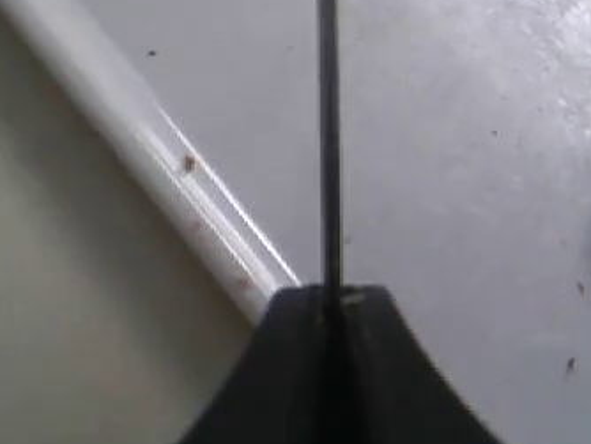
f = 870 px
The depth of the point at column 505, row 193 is 241 mm.
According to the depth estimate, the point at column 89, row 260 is 197 mm from the camera.
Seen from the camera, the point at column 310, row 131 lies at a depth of 223 mm.
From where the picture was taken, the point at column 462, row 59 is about 248 mm away.
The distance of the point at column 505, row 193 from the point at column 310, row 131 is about 59 mm.
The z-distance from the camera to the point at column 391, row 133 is 233 mm.
